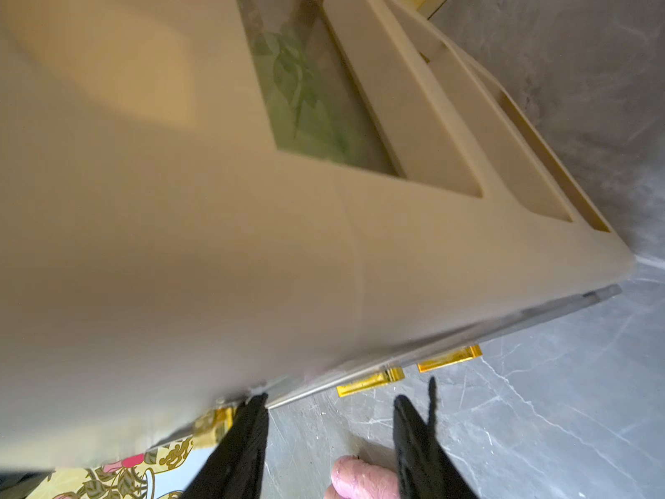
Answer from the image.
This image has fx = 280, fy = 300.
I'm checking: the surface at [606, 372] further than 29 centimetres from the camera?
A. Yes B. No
B
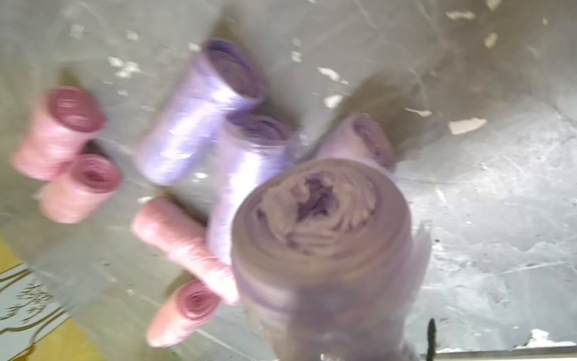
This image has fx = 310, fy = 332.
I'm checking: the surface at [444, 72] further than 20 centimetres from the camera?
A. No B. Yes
A
